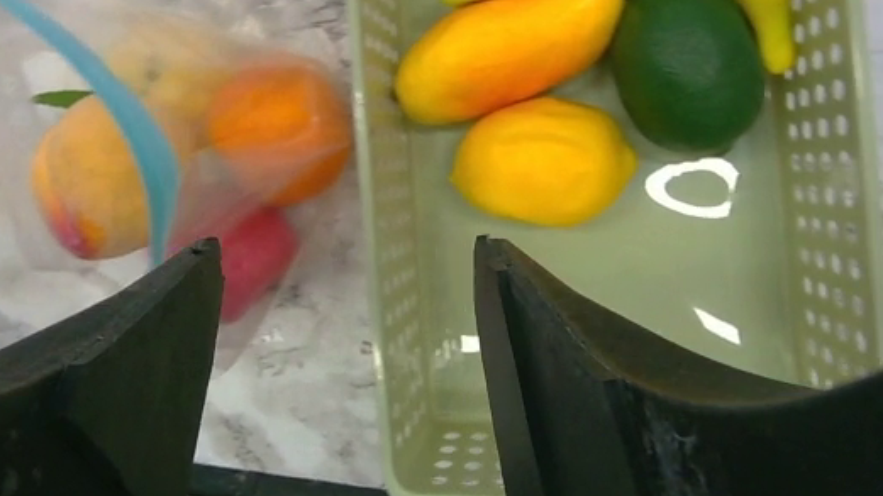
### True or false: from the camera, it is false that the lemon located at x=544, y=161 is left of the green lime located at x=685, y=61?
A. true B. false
B. false

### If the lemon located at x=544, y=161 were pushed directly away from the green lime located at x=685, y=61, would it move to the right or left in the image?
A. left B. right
A. left

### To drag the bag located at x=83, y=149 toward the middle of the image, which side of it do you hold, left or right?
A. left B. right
B. right

